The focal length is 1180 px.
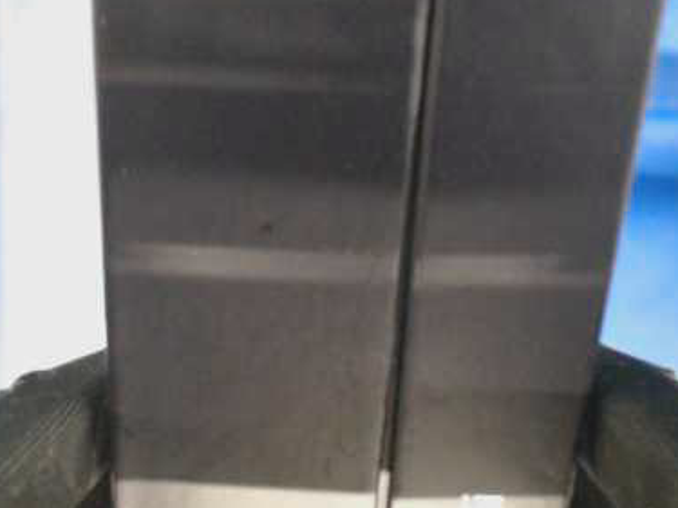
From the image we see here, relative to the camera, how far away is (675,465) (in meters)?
0.10

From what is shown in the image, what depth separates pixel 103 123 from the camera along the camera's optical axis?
108 mm

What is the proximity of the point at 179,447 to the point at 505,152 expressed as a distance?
47 millimetres

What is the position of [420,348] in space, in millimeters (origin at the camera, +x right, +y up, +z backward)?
(8, -10, -121)

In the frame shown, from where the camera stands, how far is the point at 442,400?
0.12 m

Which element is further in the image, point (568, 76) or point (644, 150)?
point (644, 150)

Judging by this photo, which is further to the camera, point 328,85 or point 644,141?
point 644,141

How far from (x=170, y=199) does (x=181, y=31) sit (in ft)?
0.06

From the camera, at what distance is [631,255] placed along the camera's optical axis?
326 mm

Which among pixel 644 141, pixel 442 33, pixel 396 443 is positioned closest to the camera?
pixel 442 33

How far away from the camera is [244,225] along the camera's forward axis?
114 mm

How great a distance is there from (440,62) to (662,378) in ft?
0.15

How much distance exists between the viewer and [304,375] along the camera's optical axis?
0.12 m

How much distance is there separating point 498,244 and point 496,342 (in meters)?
0.01

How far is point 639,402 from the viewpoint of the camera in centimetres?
11.7

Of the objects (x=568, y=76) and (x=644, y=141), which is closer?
(x=568, y=76)

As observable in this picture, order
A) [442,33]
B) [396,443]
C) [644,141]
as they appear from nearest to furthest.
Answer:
[442,33] < [396,443] < [644,141]

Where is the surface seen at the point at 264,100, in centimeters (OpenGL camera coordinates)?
(-0.7, 1.4, -10.7)

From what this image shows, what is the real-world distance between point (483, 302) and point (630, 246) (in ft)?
0.71

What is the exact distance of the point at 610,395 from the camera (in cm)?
12.0

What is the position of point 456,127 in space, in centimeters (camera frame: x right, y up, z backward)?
(1.1, 1.2, -10.9)

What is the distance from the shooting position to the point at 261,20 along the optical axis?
0.339 ft
